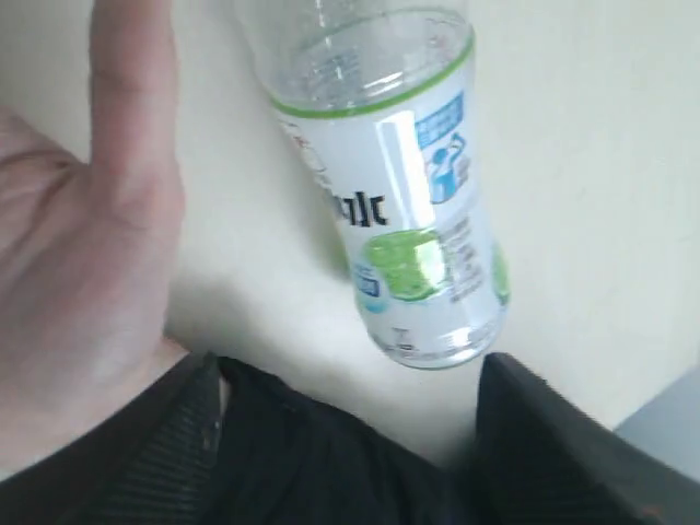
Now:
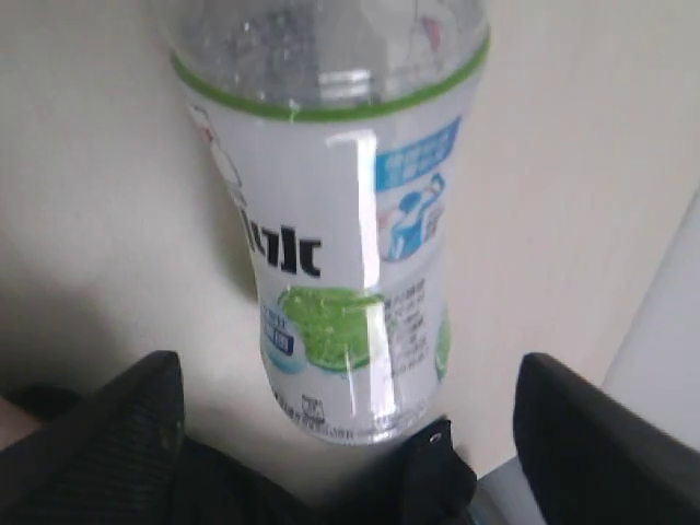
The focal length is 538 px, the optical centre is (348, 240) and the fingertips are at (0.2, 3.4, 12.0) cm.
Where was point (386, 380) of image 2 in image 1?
[454, 301]
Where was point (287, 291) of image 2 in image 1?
[367, 242]
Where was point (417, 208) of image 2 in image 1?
[446, 160]
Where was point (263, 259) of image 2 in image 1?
[346, 223]
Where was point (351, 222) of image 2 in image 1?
[401, 178]
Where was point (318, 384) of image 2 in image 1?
[403, 315]
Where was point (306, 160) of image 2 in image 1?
[364, 140]
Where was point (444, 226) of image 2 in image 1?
[475, 176]
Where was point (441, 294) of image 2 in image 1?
[488, 232]
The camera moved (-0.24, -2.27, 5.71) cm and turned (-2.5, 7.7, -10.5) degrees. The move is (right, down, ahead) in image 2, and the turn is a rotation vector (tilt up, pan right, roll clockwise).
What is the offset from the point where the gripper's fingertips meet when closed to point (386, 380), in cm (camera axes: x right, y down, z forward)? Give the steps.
In image 1: (454, 301)
Lens distortion: small
Corrected for the turn = (454, 301) rotated by (2.5, -7.7, 10.5) degrees = (370, 288)
Disparity in y = 288 - 380 = -92 px
Pixels from centre = 288 - 240 = 48 px
Depth = (focal length × move down - pixels from centre × move ahead) / disparity = (538 × (-2.27) - 48 × 5.71) / (-92) = (-1221.26 - 274.08) / (-92) = -1495.34 / (-92) = 16.3 cm
Right of the camera = (x - centre x) × depth / focal length = (386 - 348) × 16.3 / 538 = 1.2 cm
Down from the camera = (y - centre y) × depth / focal length = (380 - 240) × 16.3 / 538 = 4.2 cm
From the fingertips = (right, down, depth) - fingertips = (1.2, 4.2, 16.3) - (0.2, 3.4, 12.0) = (1.0, 0.8, 4.3) cm
Is that point where the fingertips would close? no
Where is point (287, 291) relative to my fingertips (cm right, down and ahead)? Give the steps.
In image 1: (367, 242)
Lens distortion: small
Corrected for the turn = (367, 242) rotated by (2.5, -7.7, 10.5) degrees = (296, 215)
Disparity in y = 215 - 291 = -76 px
Pixels from centre = 215 - 240 = -25 px
Depth = (focal length × move down - pixels from centre × move ahead) / disparity = (538 × (-2.27) - (-25) × 5.71) / (-76) = (-1221.26 - (-142.75)) / (-76) = -1078.51 / (-76) = 14.2 cm
Right of the camera = (x - centre x) × depth / focal length = (287 - 348) × 14.2 / 538 = -1.6 cm
Down from the camera = (y - centre y) × depth / focal length = (291 - 240) × 14.2 / 538 = 1.3 cm
From the fingertips = (right, down, depth) - fingertips = (-1.6, 1.3, 14.2) - (0.2, 3.4, 12.0) = (-1.8, -2.1, 2.2) cm
Is that point where the fingertips would close? no
